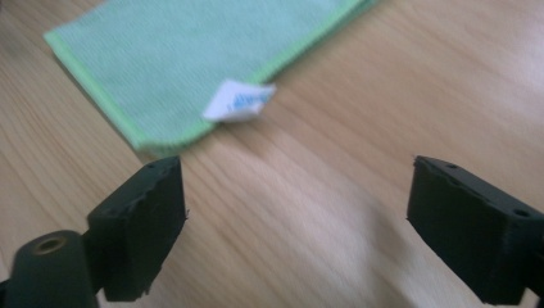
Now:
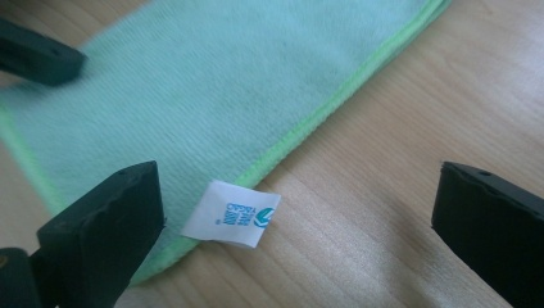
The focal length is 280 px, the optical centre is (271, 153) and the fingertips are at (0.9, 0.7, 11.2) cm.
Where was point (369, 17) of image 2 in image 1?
out of view
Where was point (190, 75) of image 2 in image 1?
[205, 16]
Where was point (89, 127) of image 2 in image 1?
[128, 53]
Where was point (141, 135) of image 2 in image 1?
[171, 55]
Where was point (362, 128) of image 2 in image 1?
[343, 58]
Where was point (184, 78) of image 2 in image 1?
[200, 18]
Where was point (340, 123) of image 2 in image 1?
[325, 51]
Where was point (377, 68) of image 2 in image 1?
[354, 8]
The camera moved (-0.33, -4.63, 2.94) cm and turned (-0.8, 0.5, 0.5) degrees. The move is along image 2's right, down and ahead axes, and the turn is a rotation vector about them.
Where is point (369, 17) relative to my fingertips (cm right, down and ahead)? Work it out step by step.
Same point in image 1: out of view, so can't triangulate
Estimated depth: about 14.8 cm
Right of the camera: about 5.3 cm
Down from the camera: about -7.3 cm
Offset = (right, down, depth) - fingertips = (5.3, -7.3, 14.8) - (0.9, 0.7, 11.2) = (4.4, -8.0, 3.6) cm
If I closed now, would that point be between the fingertips? no
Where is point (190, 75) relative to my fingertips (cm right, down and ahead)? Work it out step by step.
Same point in image 1: (205, 16)
Lens distortion: small
With the camera's turn undone = (205, 16) rotated by (0.8, -0.5, -0.5) degrees = (201, 11)
Parallax in y = 11 - 75 = -64 px
Pixels from centre = 11 - 153 = -142 px
Depth = (focal length * move down - pixels from centre * move ahead) / parallax = (280 * (-4.63) - (-142) * 2.94) / (-64) = (-1296.4 - (-417.48)) / (-64) = -878.92 / (-64) = 13.7 cm
Right of the camera = (x - centre x) * depth / focal length = (190 - 271) * 13.7 / 280 = -4.0 cm
Down from the camera = (y - centre y) * depth / focal length = (75 - 153) * 13.7 / 280 = -3.8 cm
Offset = (right, down, depth) - fingertips = (-4.0, -3.8, 13.7) - (0.9, 0.7, 11.2) = (-4.9, -4.5, 2.5) cm
If I closed now, would that point be between the fingertips? no
